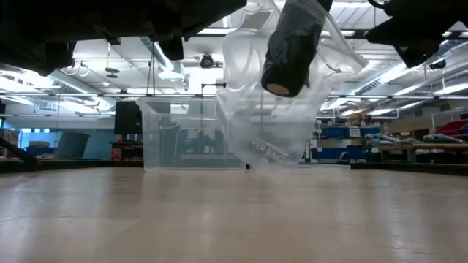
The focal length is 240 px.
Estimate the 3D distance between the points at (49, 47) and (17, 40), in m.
0.061
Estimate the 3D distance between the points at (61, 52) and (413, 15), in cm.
37.8
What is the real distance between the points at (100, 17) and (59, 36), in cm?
4.8
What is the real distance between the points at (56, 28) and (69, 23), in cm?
1.3
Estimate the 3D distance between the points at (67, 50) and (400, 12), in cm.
34.3
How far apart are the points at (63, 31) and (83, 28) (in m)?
0.018
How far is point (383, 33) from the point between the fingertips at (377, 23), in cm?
2.1
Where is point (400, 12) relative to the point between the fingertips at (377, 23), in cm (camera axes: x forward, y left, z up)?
-2.1, -0.6, 0.0
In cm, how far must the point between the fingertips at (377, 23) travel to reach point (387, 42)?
3.2
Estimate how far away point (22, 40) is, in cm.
20.0
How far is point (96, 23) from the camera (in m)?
0.209
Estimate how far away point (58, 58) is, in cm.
26.4
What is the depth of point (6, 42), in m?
0.211
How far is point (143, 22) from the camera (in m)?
0.216
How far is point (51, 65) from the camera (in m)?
0.264
